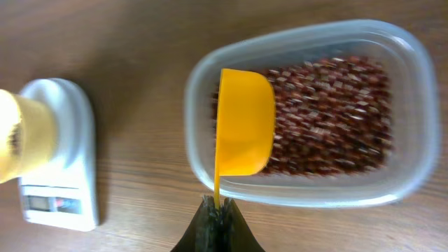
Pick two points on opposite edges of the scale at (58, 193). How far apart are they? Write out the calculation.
Real size ~ 21.9 cm
Edges: (54, 78), (59, 226)
Apparent size = sqrt((59 - 54)**2 + (226 - 78)**2) = 148 px
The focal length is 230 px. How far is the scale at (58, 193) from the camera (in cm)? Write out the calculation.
Depth = focal length * real size / apparent size = 230 * 21.9 / 148 = 34.0 cm
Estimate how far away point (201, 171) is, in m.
0.18
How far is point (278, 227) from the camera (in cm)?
22.6
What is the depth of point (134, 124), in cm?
30.7
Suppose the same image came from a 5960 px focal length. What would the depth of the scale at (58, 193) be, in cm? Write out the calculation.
Depth = focal length * real size / apparent size = 5960 * 21.9 / 148 = 881.9 cm
